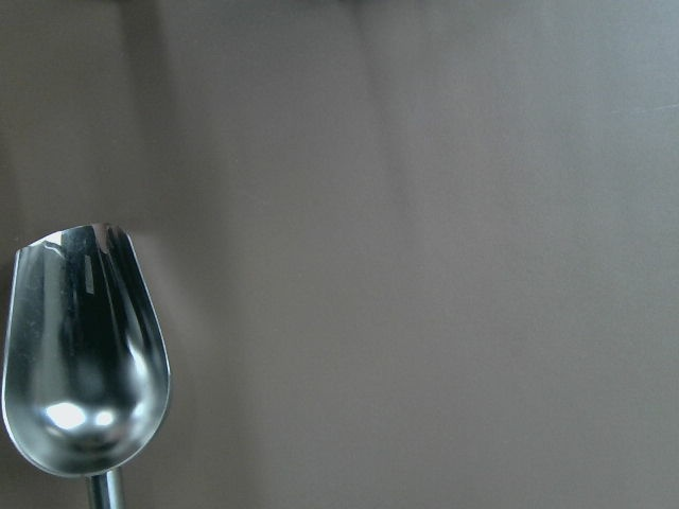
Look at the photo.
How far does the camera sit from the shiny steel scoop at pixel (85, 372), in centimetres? 29.9 cm
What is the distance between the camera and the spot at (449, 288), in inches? 13.2 in
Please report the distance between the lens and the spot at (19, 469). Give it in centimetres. 32.1 cm
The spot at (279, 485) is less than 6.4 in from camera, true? no
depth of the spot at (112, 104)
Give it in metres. 0.319 m
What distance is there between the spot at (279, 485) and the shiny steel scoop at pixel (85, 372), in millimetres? 145 mm
